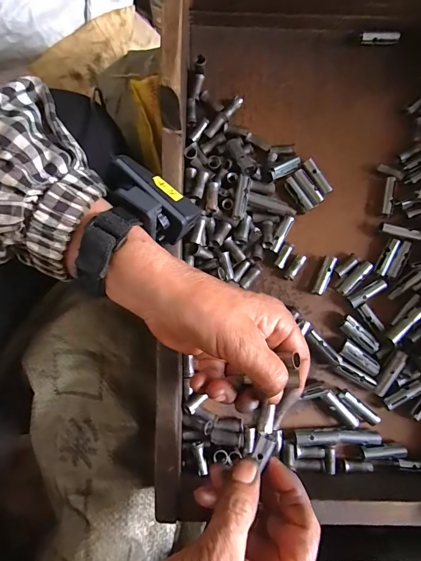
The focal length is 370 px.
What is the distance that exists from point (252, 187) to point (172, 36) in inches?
5.21

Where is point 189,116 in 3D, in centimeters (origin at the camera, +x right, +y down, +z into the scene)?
(-2.0, -15.6, 34.9)

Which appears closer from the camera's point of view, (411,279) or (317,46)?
(411,279)

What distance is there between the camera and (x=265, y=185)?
13.07 inches

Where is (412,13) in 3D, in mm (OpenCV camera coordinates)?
(192, -254, 349)

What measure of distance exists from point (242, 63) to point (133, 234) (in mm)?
241

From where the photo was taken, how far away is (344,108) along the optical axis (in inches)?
14.32

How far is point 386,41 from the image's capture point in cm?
36.1

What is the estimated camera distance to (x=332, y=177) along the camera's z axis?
35.3 centimetres

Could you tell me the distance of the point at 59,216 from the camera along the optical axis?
9.14 inches

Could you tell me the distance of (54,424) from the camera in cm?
32.9

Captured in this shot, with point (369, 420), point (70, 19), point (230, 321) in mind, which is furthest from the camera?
point (70, 19)

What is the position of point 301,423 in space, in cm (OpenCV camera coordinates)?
(8.0, 12.7, 32.6)

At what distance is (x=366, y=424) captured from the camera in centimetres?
32.6

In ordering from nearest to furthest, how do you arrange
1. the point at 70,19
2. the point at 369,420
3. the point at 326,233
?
the point at 369,420 → the point at 326,233 → the point at 70,19

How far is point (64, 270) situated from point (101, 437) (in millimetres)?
160

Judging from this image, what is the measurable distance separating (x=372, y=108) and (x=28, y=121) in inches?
12.21

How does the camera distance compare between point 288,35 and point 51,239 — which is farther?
point 288,35

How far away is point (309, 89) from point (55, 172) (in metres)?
0.265

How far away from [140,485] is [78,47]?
1.841 feet

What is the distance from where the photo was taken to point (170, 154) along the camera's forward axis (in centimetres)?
29.9

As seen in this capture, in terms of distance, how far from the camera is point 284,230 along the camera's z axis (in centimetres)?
33.6

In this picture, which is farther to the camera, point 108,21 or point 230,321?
point 108,21
